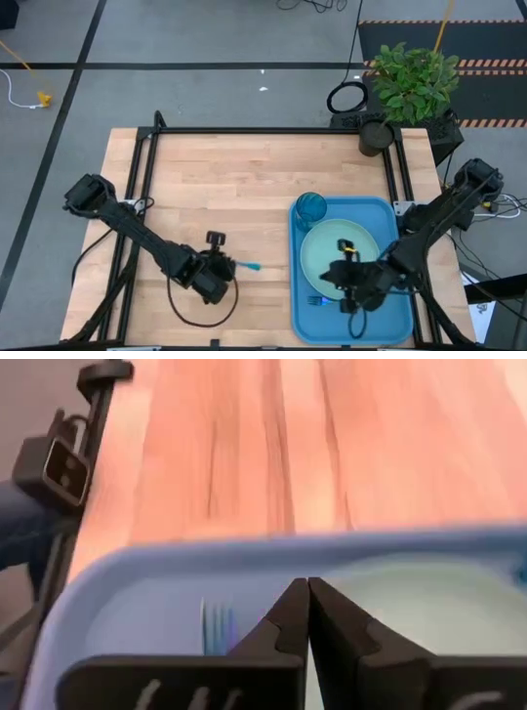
(1) Estimate the left/right move needed to align the gripper with the plate seen at 429,601.
Solution: Looks like 97 mm right.
(2) From the tips of the fingers, how far forward along the approach axis is the plate seen at 429,601?
Solution: 93 mm more.
